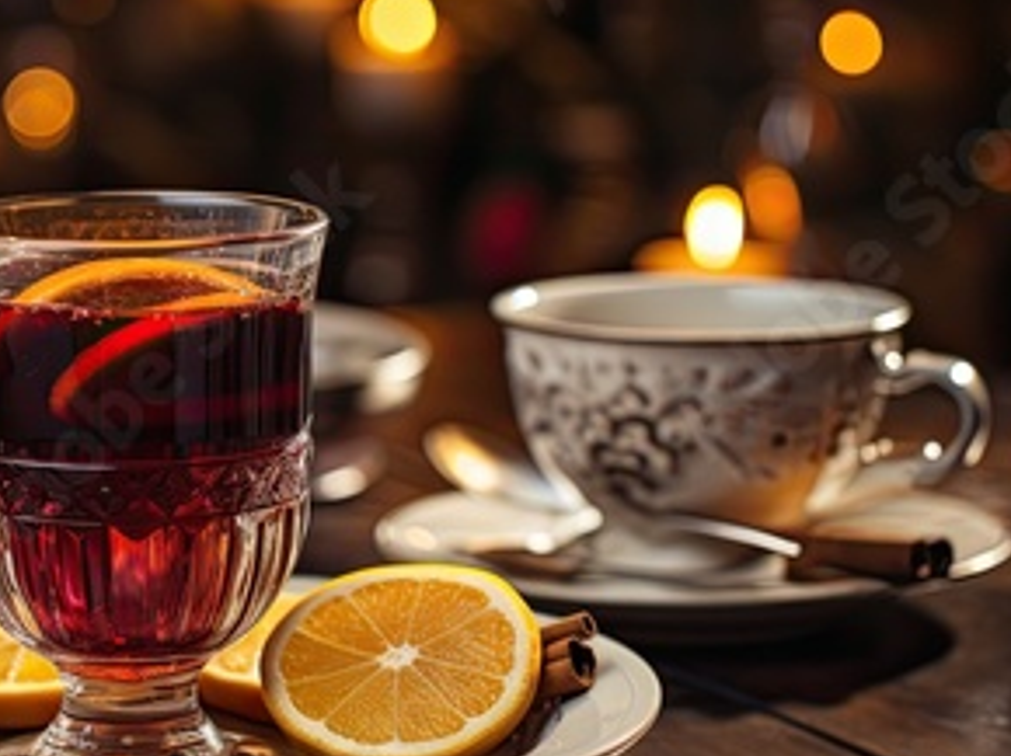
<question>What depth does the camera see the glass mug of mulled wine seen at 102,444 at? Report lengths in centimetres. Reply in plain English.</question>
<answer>From the lens, the glass mug of mulled wine seen at 102,444 is about 82.4 centimetres away.</answer>
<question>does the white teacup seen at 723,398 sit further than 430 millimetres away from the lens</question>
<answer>Yes.</answer>
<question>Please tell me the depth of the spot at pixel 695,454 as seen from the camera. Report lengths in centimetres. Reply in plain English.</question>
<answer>The range from the camera to the spot at pixel 695,454 is 98.4 centimetres.</answer>
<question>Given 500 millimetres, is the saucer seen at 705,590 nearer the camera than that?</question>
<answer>No.</answer>
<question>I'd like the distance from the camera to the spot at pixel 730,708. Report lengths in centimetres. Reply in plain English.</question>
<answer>The camera is separated from the spot at pixel 730,708 by 90.1 centimetres.</answer>
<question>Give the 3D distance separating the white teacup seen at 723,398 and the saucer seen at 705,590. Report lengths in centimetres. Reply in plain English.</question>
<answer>The vector from the white teacup seen at 723,398 to the saucer seen at 705,590 has a length of 5.3 centimetres.</answer>
